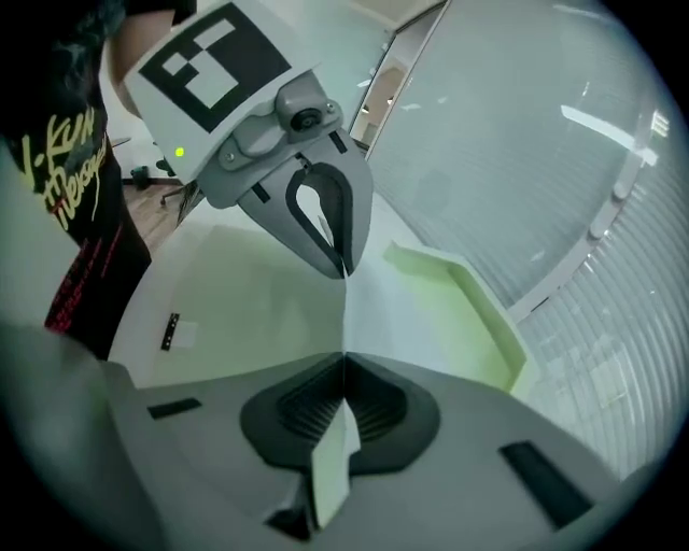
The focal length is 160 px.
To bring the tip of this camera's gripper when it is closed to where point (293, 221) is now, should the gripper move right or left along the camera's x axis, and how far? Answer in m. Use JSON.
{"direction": "left", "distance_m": 0.028}

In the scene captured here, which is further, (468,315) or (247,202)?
(468,315)

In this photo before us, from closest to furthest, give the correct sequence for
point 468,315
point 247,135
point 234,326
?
point 247,135, point 234,326, point 468,315

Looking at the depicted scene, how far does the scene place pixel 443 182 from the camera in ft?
1.470

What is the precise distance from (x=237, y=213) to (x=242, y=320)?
212 millimetres

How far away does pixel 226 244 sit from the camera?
0.651 ft

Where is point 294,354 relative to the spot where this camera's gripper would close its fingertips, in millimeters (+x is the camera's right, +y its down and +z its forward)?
(-41, 23, 33)

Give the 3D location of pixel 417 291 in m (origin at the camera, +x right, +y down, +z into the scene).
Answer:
(0.127, 0.031, 0.274)

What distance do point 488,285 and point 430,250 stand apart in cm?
19.9

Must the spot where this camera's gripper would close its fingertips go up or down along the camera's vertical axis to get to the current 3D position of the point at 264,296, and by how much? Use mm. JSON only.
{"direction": "up", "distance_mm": 28}

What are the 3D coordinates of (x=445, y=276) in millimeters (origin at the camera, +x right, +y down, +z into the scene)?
(229, 5, 341)

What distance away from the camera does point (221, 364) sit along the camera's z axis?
10.8 centimetres

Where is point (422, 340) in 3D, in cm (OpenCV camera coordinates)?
(10.5, 9.2, 20.1)

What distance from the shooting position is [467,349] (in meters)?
0.212

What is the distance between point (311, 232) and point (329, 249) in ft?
0.065

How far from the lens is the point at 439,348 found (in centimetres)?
19.9

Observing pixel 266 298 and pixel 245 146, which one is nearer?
pixel 245 146

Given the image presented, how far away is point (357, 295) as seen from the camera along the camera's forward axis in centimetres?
22.6

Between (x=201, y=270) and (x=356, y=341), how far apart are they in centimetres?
20.3

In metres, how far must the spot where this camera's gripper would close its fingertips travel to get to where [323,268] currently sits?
0.062

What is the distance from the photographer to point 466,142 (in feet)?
1.158

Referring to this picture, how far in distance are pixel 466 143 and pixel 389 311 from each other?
22.54 inches

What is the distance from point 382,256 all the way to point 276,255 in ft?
0.659

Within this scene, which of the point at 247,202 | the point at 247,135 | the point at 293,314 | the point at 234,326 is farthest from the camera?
the point at 293,314

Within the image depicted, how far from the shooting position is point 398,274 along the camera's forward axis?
292mm

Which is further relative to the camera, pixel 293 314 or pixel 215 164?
pixel 293 314

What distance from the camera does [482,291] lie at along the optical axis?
10.60 inches
